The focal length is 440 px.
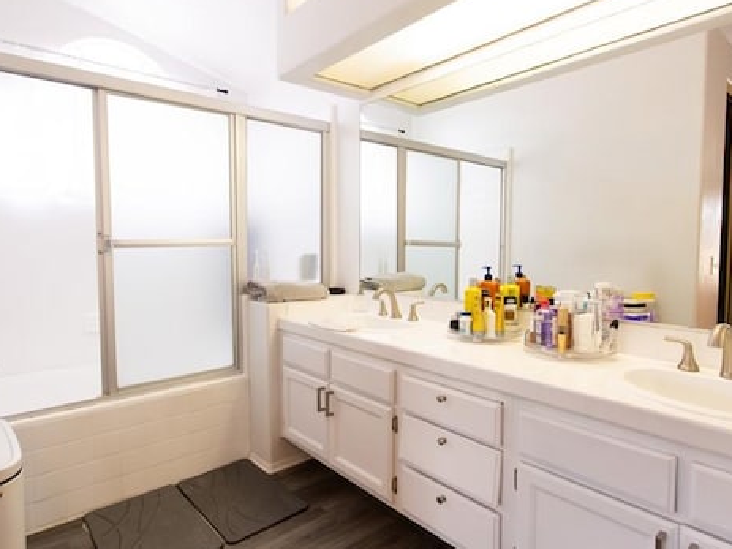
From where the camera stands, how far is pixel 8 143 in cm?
266

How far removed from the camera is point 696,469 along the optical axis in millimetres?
1039

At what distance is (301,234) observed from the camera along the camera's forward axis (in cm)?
282

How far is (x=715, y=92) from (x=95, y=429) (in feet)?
9.16

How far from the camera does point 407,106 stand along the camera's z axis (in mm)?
2328

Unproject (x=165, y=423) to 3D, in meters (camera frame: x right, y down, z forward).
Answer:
(-1.05, 0.78, 2.25)

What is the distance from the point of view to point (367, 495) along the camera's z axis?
2259 mm

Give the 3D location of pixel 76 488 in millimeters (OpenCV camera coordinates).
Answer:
(-1351, 993, 1985)

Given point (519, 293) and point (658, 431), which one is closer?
point (658, 431)

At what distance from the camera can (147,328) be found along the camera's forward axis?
7.35 ft

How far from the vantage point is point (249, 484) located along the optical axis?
230 cm

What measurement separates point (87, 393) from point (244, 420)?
841 millimetres

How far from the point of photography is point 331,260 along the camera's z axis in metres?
2.86

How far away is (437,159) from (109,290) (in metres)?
1.76

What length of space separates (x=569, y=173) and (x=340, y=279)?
5.00 ft

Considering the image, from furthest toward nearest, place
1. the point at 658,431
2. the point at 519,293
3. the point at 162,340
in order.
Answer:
the point at 162,340, the point at 519,293, the point at 658,431

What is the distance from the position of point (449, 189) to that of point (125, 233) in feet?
5.40

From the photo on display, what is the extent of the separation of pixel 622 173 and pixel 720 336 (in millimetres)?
613

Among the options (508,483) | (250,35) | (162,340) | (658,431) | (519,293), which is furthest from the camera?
(250,35)

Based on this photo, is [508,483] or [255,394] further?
[255,394]

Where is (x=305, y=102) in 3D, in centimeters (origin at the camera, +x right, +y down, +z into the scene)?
(-41, -116, 290)

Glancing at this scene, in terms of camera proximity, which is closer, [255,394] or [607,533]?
[607,533]

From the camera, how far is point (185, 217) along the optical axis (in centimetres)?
235
